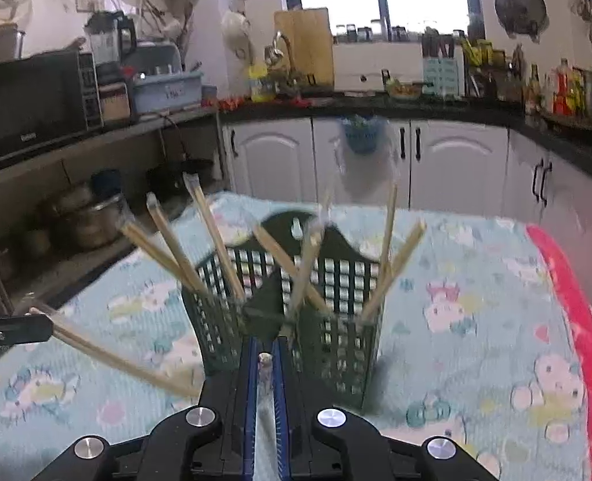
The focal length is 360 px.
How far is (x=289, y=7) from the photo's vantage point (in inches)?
70.08

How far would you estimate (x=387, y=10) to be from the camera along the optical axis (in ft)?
5.406

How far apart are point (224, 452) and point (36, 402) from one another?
0.382m

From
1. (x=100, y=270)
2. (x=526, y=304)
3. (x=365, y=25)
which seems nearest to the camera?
(x=526, y=304)

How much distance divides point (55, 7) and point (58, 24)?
0.082m

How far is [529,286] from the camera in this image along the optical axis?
0.436m

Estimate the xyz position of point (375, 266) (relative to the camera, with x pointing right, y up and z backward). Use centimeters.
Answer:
(7.1, -2.3, -31.3)

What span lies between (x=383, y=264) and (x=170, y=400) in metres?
0.243

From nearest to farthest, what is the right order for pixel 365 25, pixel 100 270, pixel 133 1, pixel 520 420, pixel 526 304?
pixel 520 420 → pixel 526 304 → pixel 100 270 → pixel 133 1 → pixel 365 25

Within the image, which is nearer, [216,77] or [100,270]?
[100,270]

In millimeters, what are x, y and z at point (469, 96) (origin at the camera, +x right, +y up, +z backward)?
(884, 730, -1544)

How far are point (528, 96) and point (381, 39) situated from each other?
0.837 m

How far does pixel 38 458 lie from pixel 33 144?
2.657ft

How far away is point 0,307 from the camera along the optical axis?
0.664 m

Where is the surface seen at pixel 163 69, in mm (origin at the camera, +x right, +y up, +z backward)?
(-525, 709, -1270)

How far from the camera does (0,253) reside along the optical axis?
0.812 meters

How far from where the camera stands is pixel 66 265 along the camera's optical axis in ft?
3.014

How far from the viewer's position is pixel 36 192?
1.047 m

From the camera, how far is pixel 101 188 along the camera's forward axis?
1.099 meters

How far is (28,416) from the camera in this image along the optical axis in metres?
0.272

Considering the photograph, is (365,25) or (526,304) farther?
(365,25)

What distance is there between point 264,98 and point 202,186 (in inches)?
28.20

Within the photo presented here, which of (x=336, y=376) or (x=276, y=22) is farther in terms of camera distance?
(x=276, y=22)
